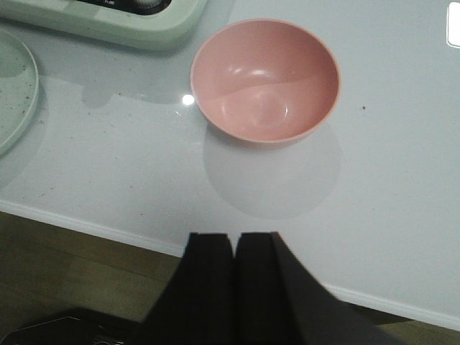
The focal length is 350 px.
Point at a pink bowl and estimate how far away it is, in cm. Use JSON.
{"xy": [264, 77], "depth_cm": 36.7}
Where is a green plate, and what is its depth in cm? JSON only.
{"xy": [18, 66], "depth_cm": 38.3}
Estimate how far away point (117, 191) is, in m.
0.33
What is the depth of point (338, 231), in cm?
31.7
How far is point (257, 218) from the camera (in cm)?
32.2
